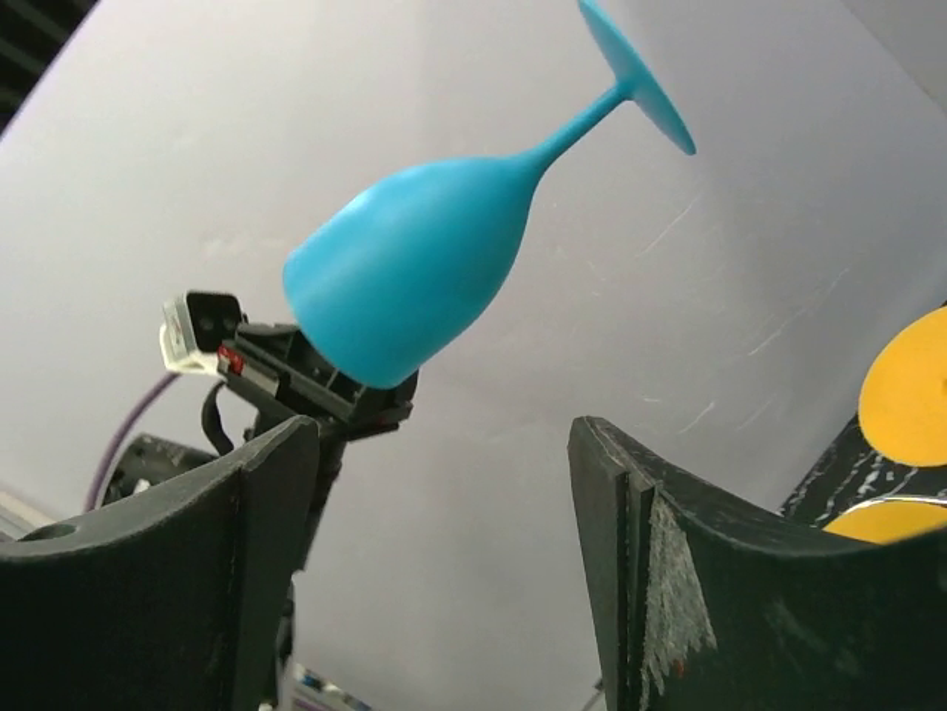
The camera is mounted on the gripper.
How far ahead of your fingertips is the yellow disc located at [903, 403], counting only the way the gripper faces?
5.8 cm
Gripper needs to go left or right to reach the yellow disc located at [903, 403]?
right
